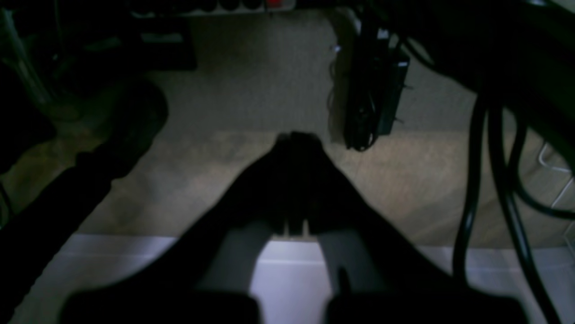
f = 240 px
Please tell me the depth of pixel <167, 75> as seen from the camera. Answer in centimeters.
57.8

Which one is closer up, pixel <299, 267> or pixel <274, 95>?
pixel <274, 95>

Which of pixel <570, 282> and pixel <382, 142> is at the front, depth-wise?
pixel <382, 142>

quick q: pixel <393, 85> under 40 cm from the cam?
No

